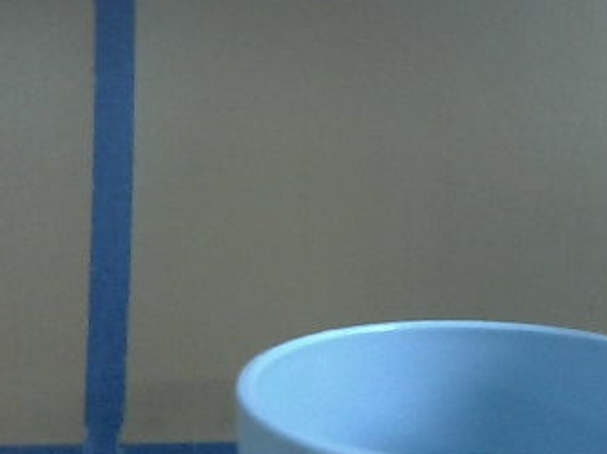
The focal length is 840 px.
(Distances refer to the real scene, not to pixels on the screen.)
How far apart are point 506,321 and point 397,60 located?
0.079 m

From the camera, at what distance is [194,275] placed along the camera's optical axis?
22.9 cm

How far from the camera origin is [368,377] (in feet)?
0.652

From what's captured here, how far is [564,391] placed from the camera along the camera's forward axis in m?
0.182

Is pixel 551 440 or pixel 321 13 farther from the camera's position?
pixel 321 13

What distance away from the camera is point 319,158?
0.230 m

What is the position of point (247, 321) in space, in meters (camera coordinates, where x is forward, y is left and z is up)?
(0.231, 0.015, -0.025)

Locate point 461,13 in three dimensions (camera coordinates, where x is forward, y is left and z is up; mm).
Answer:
(231, -44, 60)

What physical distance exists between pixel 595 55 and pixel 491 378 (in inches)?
4.15

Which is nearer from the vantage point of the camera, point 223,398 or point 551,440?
point 551,440

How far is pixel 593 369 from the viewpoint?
0.633 feet

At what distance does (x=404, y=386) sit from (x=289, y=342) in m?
0.033

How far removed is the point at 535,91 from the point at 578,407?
95 millimetres

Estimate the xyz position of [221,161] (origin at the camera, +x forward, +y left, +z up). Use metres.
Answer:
(0.229, 0.022, 0.018)

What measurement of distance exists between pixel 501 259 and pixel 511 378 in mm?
57

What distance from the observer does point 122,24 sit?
0.741 feet

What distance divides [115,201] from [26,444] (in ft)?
0.218

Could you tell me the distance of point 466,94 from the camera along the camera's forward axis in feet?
0.762

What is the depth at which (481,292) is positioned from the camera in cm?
23.5

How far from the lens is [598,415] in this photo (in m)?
0.178

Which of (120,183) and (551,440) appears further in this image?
(120,183)
